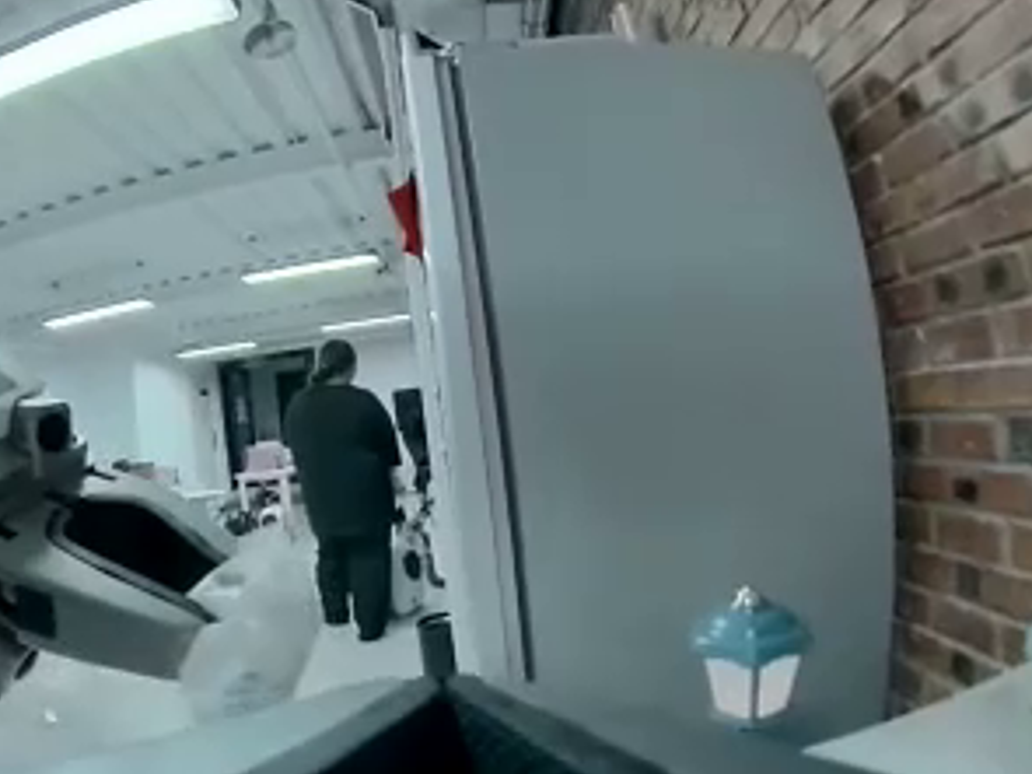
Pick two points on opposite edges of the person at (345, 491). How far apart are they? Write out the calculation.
True size ≈ 42.5 cm
Endpoints: (305, 500), (394, 481)
Size in pixels = √((394 − 305)² + (500 − 481)²) = 91 px
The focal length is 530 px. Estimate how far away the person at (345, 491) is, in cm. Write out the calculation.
Depth = focal length × true size / size in pixels = 530 × 42.5 / 91 = 247.5 cm
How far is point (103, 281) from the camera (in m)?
3.405
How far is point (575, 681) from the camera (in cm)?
54.3
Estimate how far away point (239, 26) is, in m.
1.881
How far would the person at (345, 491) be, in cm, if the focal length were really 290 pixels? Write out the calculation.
Depth = focal length × true size / size in pixels = 290 × 42.5 / 91 = 135.4 cm
